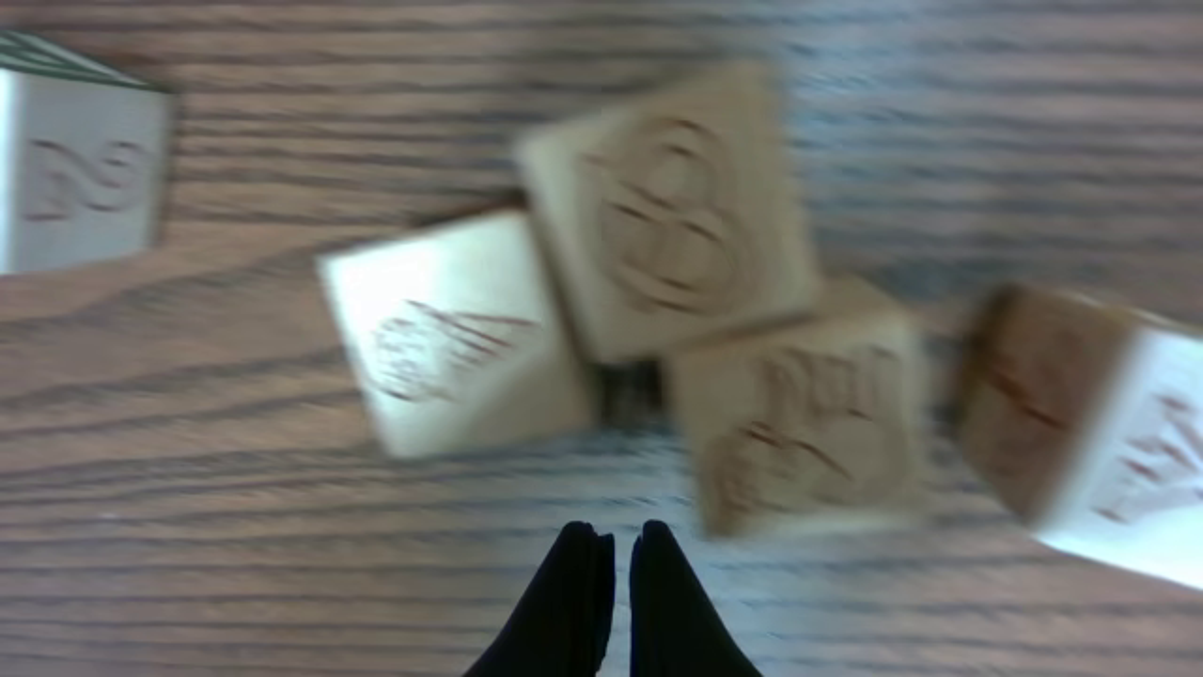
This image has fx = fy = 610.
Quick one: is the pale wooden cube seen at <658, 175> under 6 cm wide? yes
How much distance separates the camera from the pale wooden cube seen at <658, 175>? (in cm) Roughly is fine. approximately 7 cm
